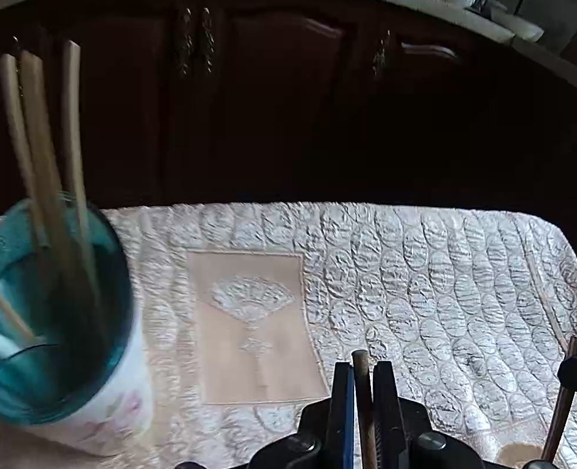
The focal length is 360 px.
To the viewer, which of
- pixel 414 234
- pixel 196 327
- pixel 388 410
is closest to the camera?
pixel 388 410

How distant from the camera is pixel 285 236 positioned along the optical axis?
1.095ft

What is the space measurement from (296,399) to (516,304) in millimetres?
270

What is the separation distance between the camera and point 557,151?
68.8cm

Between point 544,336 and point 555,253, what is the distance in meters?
0.137

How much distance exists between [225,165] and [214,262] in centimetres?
66.4

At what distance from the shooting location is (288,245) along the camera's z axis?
333 millimetres

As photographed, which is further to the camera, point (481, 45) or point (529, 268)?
point (481, 45)

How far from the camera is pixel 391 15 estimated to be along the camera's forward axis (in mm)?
727

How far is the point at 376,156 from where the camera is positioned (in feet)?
3.355

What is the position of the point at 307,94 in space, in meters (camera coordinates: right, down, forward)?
(0.036, -0.348, 0.849)

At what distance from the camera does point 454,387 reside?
0.854ft

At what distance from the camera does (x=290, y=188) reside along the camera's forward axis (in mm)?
1042

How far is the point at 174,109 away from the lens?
79.6 centimetres

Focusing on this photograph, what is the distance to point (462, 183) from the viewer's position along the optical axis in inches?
41.36

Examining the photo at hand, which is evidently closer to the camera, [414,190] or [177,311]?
[177,311]

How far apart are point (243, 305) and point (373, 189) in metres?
0.889

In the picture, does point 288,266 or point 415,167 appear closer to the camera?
point 288,266

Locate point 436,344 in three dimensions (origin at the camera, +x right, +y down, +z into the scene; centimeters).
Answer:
(13.2, 9.9, 29.5)

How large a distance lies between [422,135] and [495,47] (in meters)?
0.363

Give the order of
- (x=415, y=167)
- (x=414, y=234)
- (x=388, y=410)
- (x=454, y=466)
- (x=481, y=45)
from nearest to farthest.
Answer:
1. (x=454, y=466)
2. (x=388, y=410)
3. (x=414, y=234)
4. (x=481, y=45)
5. (x=415, y=167)

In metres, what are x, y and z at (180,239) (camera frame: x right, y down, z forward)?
(-0.097, 0.003, 0.314)

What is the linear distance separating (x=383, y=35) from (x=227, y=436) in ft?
2.856
